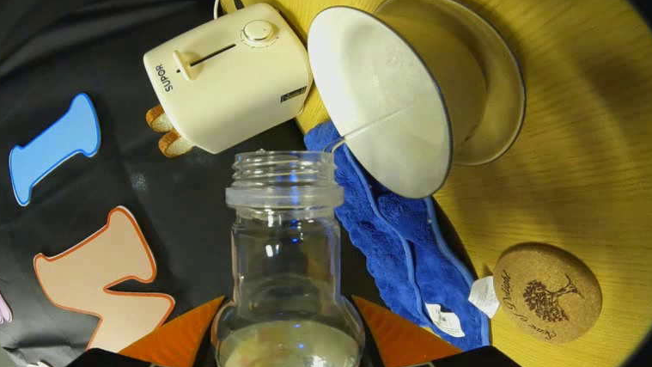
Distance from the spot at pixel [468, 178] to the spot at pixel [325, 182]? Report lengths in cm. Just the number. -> 11.9
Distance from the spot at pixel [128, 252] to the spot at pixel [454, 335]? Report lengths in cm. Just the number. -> 48.8
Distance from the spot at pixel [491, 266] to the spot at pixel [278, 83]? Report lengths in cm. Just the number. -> 25.0
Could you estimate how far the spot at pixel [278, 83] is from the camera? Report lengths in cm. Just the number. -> 23.5
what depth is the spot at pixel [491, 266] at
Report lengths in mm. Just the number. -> 173
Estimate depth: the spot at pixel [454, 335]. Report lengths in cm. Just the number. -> 23.6
